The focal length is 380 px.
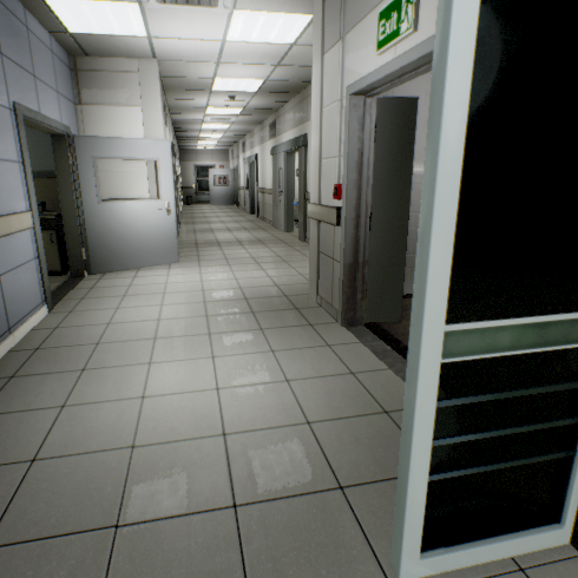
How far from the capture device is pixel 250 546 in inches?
60.0

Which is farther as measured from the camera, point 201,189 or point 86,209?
point 201,189

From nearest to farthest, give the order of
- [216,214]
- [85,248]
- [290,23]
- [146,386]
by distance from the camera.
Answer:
[146,386]
[290,23]
[85,248]
[216,214]

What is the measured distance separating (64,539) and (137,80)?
6.27 m

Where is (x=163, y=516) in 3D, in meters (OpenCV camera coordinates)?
(-0.55, 0.98, 1.64)

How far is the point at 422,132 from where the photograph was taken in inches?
169

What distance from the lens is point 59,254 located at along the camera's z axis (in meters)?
5.50

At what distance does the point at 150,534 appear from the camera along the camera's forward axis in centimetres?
155

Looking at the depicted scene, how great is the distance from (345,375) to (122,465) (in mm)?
1589

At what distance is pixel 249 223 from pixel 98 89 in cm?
722

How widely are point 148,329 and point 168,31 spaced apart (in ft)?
12.7

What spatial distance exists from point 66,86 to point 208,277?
11.3 ft

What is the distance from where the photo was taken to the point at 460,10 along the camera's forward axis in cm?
92

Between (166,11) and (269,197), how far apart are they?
823 centimetres

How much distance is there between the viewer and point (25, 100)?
3.76 metres

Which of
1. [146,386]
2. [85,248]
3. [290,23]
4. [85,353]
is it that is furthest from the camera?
[85,248]

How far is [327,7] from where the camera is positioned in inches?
140

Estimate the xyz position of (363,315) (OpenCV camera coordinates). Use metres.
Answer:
(0.73, 0.26, 3.80)

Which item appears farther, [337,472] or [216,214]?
[216,214]

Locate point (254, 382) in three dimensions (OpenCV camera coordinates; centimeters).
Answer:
(-26, 67, 272)

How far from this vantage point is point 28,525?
157cm

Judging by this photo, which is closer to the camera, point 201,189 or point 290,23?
point 290,23

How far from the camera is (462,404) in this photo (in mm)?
1307
